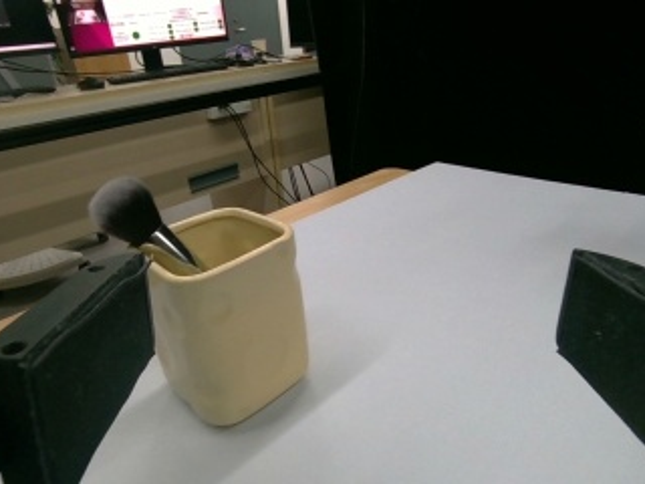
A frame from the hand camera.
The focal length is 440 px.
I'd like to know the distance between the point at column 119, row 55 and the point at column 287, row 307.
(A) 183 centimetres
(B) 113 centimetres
(A)
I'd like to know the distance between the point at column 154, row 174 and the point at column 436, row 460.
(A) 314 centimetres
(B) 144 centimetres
(B)
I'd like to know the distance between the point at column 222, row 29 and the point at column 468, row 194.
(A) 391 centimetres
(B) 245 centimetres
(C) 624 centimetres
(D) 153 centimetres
(D)
